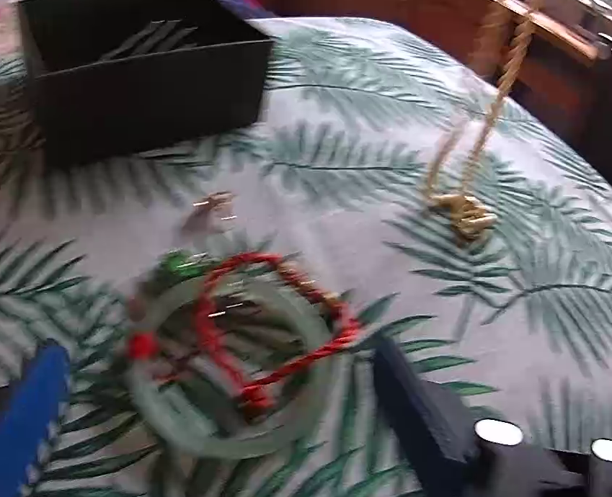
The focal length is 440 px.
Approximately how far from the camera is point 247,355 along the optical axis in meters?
0.157

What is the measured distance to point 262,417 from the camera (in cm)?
14.3

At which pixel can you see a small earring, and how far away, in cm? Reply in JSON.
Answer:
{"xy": [213, 211], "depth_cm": 20.2}

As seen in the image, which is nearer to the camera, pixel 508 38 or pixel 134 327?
pixel 134 327

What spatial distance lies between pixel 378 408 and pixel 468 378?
45 millimetres

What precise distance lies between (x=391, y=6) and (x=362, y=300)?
1494 millimetres

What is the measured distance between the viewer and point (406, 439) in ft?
0.291

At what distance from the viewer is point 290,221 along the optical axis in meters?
0.209

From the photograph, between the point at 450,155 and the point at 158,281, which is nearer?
the point at 158,281

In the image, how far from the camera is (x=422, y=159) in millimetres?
274

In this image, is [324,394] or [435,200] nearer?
[324,394]

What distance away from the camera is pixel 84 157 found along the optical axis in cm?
19.7

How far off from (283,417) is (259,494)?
29mm

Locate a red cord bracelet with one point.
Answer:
[278, 312]

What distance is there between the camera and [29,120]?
21.6 centimetres

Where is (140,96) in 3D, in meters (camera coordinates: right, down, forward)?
(-0.077, -0.073, 0.192)

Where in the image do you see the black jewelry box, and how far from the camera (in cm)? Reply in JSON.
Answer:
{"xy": [148, 67], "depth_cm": 18.3}

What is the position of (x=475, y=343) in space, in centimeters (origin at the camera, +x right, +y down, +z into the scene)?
(7.8, 4.2, 18.7)

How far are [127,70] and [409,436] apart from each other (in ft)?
0.596

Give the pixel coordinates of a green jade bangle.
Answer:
(232, 445)

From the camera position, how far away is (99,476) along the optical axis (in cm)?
11.4
